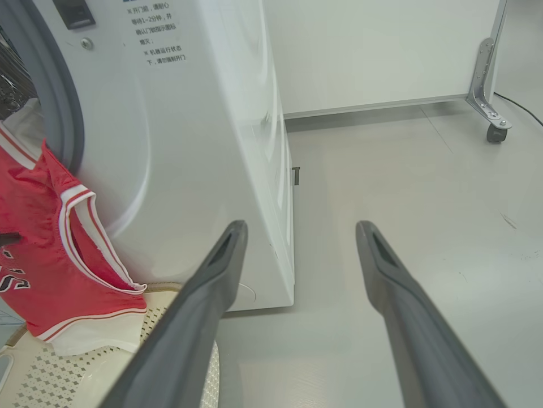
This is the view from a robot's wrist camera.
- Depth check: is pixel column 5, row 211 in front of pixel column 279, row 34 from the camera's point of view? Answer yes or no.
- Yes
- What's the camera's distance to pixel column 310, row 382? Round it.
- Approx. 38 centimetres
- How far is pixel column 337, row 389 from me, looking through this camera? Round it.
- Approx. 37 centimetres
